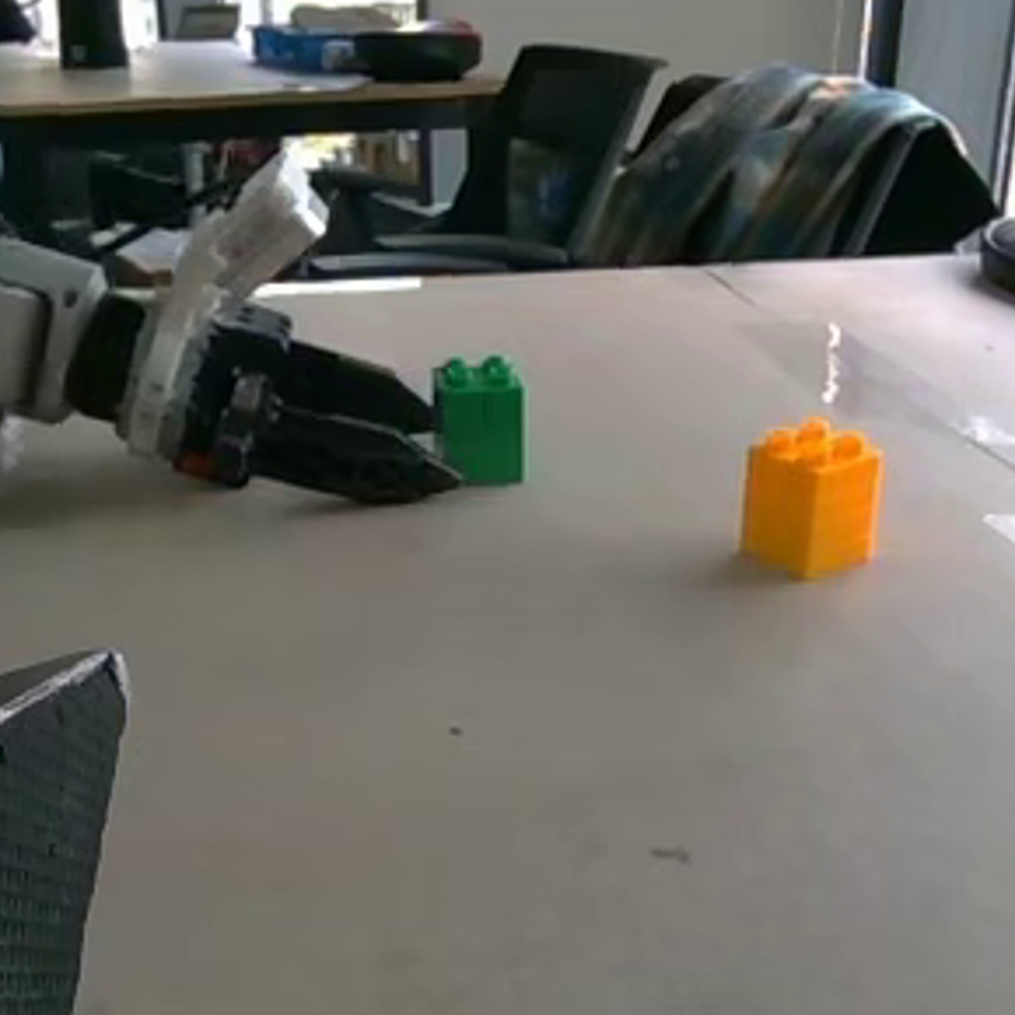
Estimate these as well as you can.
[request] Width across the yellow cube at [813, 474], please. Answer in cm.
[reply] Approx. 4.0 centimetres
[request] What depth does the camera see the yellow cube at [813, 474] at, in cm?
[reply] Approx. 41.9 centimetres
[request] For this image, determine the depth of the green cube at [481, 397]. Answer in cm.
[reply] Approx. 48.4 centimetres
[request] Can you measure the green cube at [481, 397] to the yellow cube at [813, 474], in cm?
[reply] Approx. 12.3 centimetres
